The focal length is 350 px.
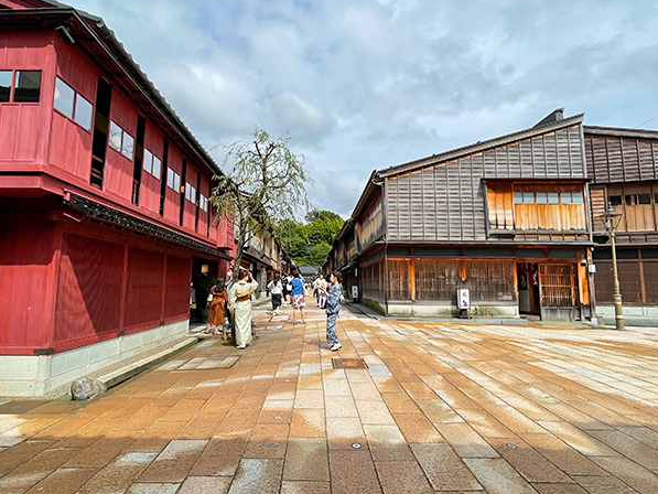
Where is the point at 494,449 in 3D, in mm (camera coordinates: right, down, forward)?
(1695, 2094, 3794)

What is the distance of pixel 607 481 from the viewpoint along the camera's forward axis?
3245 millimetres

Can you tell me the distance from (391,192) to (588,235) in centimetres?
904

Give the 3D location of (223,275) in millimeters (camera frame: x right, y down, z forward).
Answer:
(-5443, 1428, 17741)

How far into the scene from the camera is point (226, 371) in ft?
23.0

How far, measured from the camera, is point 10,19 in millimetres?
5721

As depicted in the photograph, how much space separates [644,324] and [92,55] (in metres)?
22.9

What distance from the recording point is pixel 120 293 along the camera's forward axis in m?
7.79

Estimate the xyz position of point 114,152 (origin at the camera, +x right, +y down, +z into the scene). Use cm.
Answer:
(-499, -218, 789)

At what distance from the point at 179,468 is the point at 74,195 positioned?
450cm

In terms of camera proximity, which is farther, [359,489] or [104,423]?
[104,423]

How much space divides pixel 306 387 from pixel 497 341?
7.21m

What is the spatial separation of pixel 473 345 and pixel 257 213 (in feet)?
23.3

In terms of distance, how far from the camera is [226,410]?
4804 millimetres

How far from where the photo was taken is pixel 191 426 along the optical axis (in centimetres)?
428

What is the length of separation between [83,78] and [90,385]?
18.9 feet

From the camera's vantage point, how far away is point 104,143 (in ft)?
26.3

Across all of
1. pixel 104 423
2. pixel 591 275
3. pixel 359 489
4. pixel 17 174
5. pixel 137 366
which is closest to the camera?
pixel 359 489

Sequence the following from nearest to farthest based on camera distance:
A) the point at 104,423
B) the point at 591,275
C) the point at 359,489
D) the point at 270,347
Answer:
1. the point at 359,489
2. the point at 104,423
3. the point at 270,347
4. the point at 591,275

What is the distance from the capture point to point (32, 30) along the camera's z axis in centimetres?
589

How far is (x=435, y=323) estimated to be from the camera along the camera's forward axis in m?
15.0

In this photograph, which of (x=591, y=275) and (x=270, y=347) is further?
(x=591, y=275)
